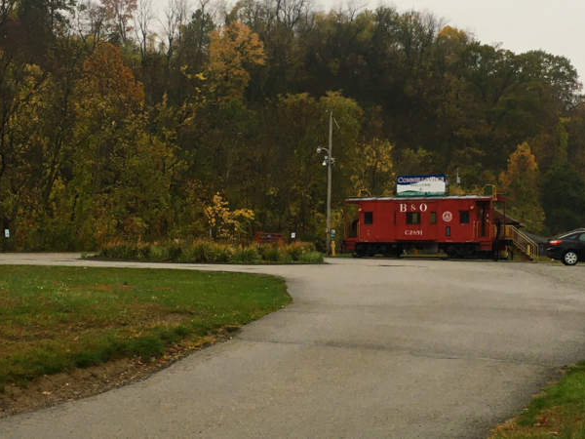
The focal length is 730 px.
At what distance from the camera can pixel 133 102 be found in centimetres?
5138

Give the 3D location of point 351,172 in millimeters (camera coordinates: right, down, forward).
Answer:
(4823, -3864, 59557)

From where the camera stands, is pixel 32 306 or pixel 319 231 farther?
pixel 319 231

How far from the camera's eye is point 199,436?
638 cm

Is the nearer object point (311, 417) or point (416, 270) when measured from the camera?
point (311, 417)

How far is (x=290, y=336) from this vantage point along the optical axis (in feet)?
37.8

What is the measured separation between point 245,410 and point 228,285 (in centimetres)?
1125

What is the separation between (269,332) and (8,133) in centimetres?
3464

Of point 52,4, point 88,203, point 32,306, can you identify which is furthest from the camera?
point 52,4

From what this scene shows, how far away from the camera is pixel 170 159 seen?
47.0 metres

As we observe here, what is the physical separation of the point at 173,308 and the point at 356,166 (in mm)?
46579

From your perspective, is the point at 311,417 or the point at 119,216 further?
the point at 119,216

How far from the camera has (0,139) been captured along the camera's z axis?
41912 millimetres

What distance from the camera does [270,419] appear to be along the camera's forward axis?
22.8 ft

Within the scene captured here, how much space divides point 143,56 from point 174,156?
20.7 meters

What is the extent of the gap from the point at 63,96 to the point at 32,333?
3687cm

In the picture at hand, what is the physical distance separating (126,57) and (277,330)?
60163 mm

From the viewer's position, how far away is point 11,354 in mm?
8850

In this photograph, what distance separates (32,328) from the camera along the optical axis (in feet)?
34.8

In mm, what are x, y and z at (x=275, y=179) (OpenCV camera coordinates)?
(-1269, -3019, 54515)

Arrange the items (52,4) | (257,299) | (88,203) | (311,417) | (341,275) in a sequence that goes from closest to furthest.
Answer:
(311,417) → (257,299) → (341,275) → (88,203) → (52,4)

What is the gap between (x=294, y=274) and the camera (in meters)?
23.7

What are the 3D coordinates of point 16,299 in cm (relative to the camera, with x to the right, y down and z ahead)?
(-473, 136, 1262)
